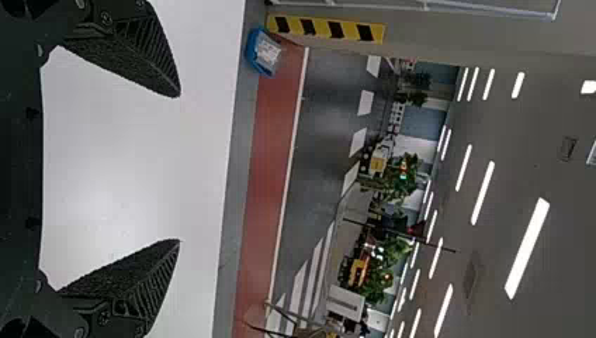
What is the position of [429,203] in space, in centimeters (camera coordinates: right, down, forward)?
(509.5, 138.7, 1178.6)

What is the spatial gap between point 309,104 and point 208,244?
2.995 metres

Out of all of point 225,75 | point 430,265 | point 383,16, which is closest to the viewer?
point 225,75

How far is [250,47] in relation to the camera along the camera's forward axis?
1.906 m

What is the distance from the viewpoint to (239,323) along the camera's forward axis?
291.4cm

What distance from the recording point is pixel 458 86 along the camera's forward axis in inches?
452.37

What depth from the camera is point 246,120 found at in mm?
2149

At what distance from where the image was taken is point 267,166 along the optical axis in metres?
2.682

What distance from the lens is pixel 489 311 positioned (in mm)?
4144

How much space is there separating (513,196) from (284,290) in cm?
350.4

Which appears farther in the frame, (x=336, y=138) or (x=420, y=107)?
(x=420, y=107)

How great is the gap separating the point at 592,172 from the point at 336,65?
9.480 feet

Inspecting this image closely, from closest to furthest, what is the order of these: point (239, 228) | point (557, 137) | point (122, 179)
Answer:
point (122, 179) < point (239, 228) < point (557, 137)

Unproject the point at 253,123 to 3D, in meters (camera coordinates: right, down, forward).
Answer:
(-0.328, -0.328, 2.251)

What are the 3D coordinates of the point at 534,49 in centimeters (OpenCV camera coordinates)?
(124.5, -61.9, 158.5)

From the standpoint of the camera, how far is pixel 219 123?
46.1 centimetres

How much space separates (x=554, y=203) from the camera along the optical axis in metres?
3.226

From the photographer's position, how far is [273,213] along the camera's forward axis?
10.106 ft

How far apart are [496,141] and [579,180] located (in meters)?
3.090

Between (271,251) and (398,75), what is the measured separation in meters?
11.300

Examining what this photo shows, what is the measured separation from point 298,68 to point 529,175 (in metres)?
3.426

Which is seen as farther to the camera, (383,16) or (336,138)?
(336,138)

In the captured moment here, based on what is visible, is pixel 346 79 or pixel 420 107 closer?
pixel 346 79
